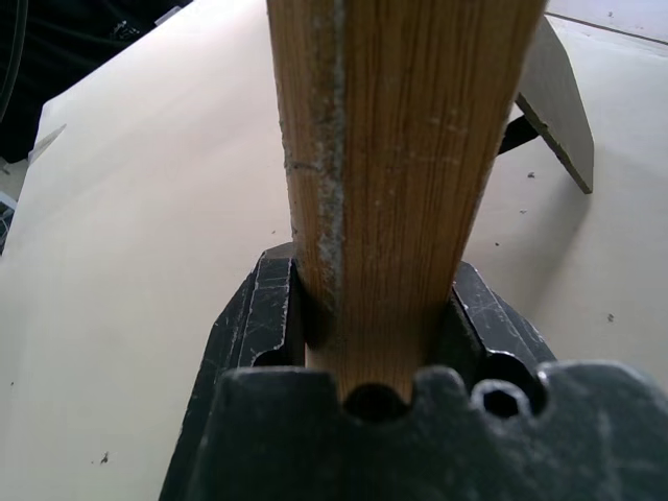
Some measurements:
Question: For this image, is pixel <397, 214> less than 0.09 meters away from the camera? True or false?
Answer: true

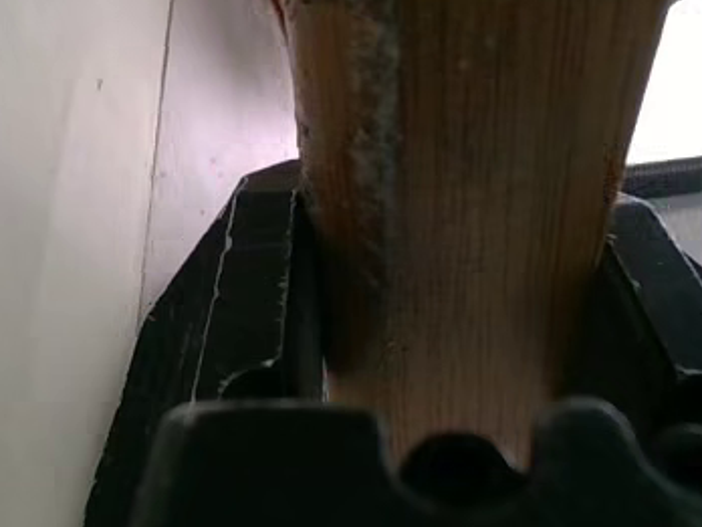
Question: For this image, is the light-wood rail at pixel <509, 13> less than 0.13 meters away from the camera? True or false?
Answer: true

